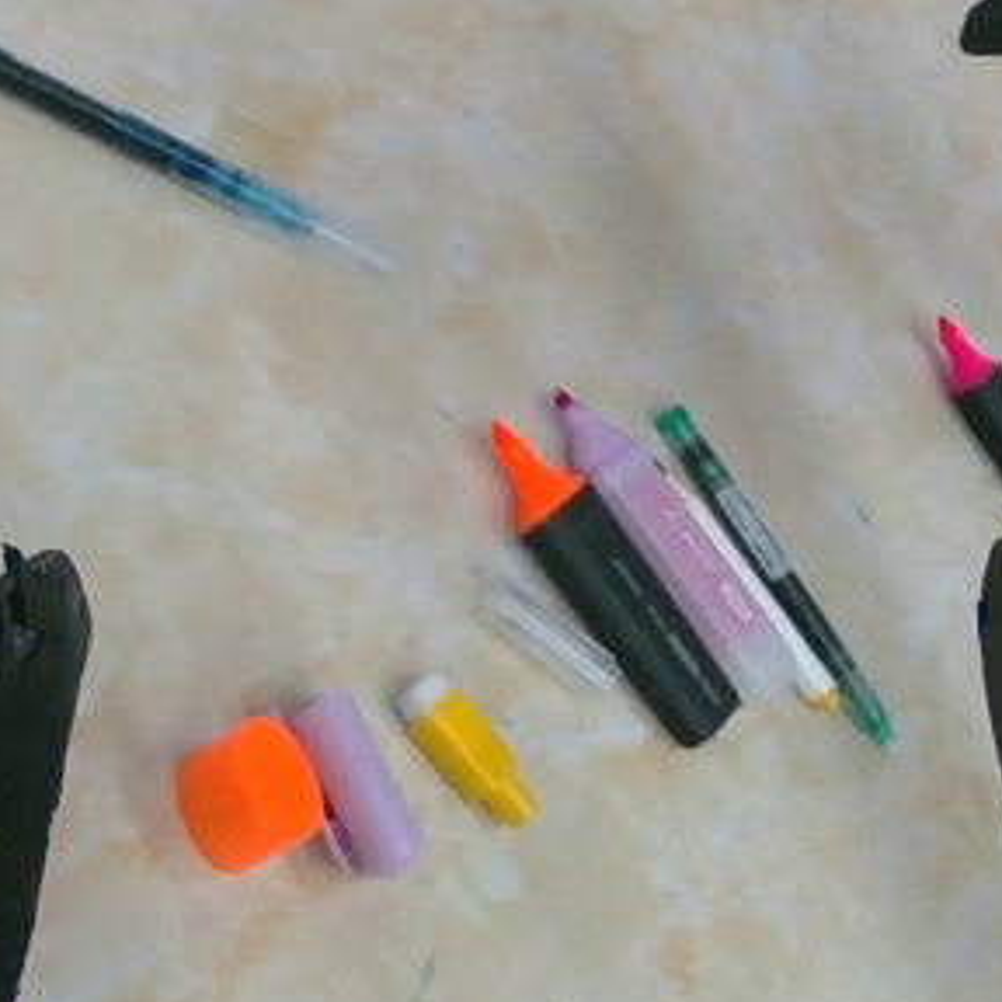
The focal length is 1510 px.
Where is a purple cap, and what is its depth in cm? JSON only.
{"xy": [370, 819], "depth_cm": 31.9}
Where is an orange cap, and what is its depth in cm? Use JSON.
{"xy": [245, 781], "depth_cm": 29.8}
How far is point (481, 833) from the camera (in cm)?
35.5
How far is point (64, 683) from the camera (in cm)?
14.1
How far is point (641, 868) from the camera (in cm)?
37.7
